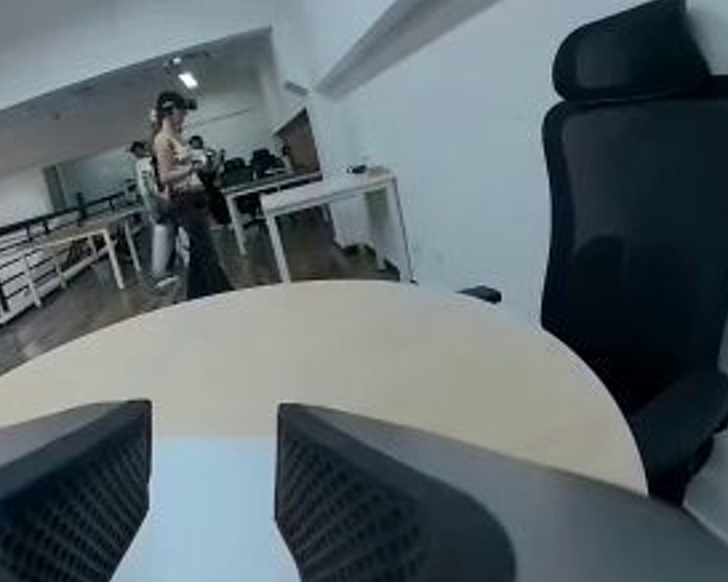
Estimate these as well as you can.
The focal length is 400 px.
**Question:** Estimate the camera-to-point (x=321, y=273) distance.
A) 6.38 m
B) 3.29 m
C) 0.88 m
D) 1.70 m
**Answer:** B

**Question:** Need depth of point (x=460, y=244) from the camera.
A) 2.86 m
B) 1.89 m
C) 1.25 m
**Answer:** B

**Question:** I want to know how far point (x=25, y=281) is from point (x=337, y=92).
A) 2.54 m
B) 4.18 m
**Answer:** B

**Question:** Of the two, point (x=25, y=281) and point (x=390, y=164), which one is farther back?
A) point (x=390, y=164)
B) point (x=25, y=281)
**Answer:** B

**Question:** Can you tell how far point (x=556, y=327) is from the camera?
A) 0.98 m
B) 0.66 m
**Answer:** A

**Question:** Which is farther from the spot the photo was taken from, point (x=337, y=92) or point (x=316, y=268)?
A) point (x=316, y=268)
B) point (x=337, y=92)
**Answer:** A

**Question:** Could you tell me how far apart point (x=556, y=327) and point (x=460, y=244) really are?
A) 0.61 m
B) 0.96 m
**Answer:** B

